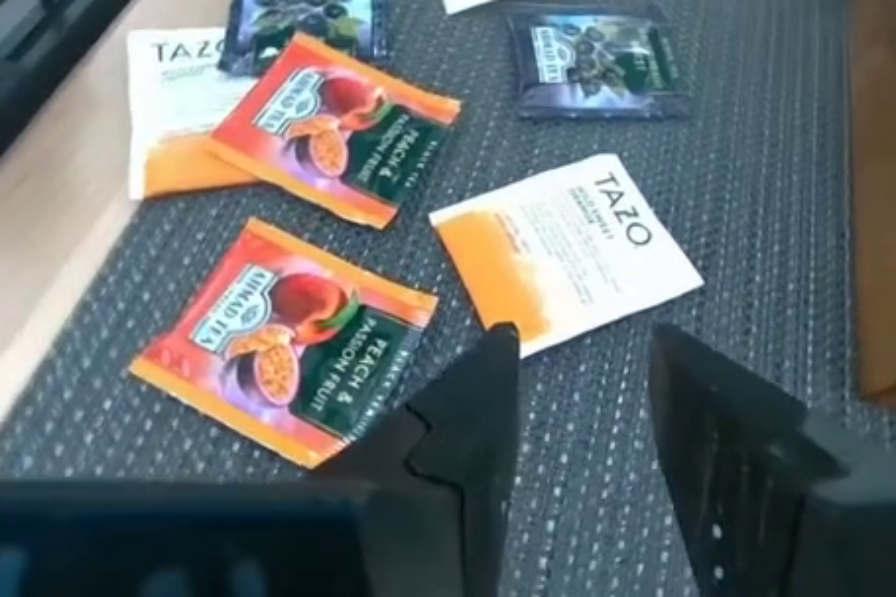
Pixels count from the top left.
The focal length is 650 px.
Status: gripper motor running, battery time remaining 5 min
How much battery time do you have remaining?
5 min
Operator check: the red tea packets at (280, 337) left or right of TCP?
left
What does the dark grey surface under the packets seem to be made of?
It seems to be made of a woven fabric or woven synthetic material.
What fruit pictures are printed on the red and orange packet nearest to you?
It shows a peach and cut passion fruit.
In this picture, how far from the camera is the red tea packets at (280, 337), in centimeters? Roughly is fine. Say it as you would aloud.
twenty-one centimetres
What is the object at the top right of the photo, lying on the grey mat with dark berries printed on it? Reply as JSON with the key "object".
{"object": "tea packet"}
